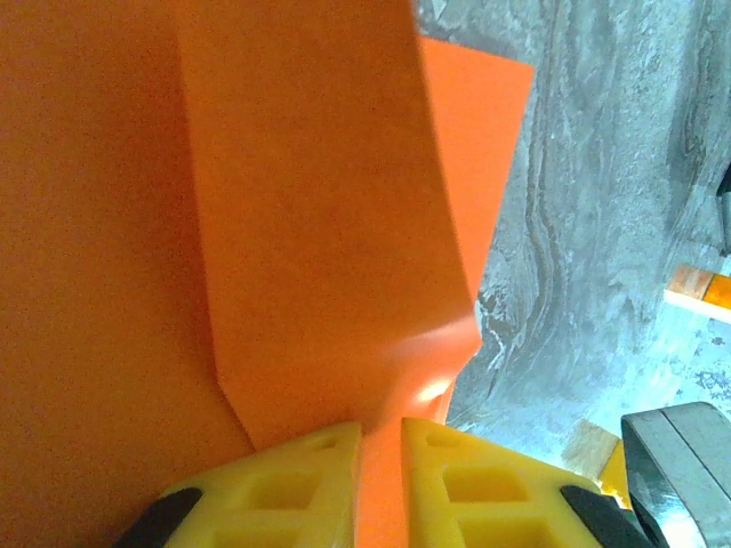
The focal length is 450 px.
Operator: The spot at (489, 403) or the paper plane seen at (320, 230), farther from camera?
Robot: spot at (489, 403)
Operator: For this image, determine the depth of the spot at (472, 506). Report lengths in millimetres. Digits only.
Robot: 58
Operator: Which is closest to the camera between the spot at (377, 46) and the spot at (458, 182)?
Robot: spot at (377, 46)
Operator: From this vantage point, how far off is the spot at (522, 243) (millimetres)? Digits only.
Robot: 118
